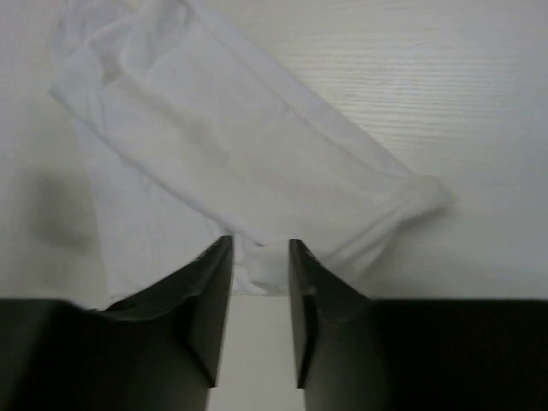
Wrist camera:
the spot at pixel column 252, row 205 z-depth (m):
0.268
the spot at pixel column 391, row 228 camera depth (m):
0.227
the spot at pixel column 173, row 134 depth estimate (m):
0.288
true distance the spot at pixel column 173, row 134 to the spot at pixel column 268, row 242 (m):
0.125
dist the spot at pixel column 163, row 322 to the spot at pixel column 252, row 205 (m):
0.206
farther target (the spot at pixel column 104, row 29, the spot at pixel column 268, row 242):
spot at pixel column 104, row 29
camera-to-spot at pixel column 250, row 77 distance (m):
0.258
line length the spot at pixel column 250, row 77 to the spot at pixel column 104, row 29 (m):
0.170
